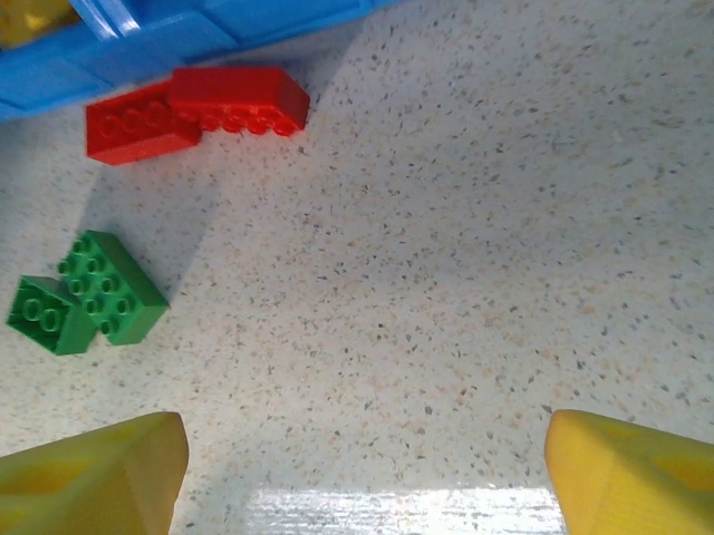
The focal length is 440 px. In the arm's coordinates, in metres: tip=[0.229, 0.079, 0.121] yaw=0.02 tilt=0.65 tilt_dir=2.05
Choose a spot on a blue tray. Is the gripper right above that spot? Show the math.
Blue tray: at (129, 41)
Where the gripper would land: (443, 374)
Gap right in the image ≈ -0.132 m
Gap up in the image ≈ 0.156 m
Image right, in the arm's axes = (cos(yaw), sin(yaw)) = (cos(0.02), sin(0.02)) = (1.000, 0.020)
Image up, in the arm's axes = (-sin(yaw), cos(yaw)) = (-0.020, 1.000)
Move = gap right · image right + gap up · image up = -0.132 · (1.000, 0.020) + 0.156 · (-0.020, 1.000) = (-0.135, 0.153) m
Target = tip + move = (0.229, 0.079) + (-0.135, 0.153) = (0.094, 0.232) m
Length of the move = √((-0.135)² + 0.153²) = 0.204 m
Lined up (within 0.02 m)? 0.204 ≥ 0.02, so no
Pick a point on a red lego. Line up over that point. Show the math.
Red lego: at (259, 99)
Where the gripper would land: (443, 374)
Gap right in the image ≈ -0.075 m
Gap up in the image ≈ 0.128 m
Image right, in the arm's axes = (cos(yaw), sin(yaw)) = (cos(0.02), sin(0.02)) = (1.000, 0.020)
Image up, in the arm's axes = (-sin(yaw), cos(yaw)) = (-0.020, 1.000)
Move = gap right · image right + gap up · image up = -0.075 · (1.000, 0.020) + 0.128 · (-0.020, 1.000) = (-0.078, 0.127) m
Target = tip + move = (0.229, 0.079) + (-0.078, 0.127) = (0.151, 0.206) m
Length of the move = √((-0.078)² + 0.127²) = 0.149 m
Lined up before the move (within 0.02 m)? 0.149 ≥ 0.02, so no
